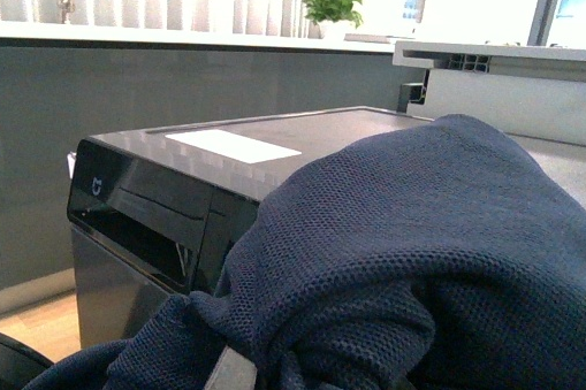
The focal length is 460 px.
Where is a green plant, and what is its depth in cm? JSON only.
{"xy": [330, 5], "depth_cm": 230.8}
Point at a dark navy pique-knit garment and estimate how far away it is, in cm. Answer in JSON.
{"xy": [420, 254], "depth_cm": 6.8}
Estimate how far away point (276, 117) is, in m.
0.643
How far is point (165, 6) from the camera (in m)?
2.041
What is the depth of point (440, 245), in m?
0.070
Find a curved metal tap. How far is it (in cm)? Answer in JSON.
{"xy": [65, 4], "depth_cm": 170.7}
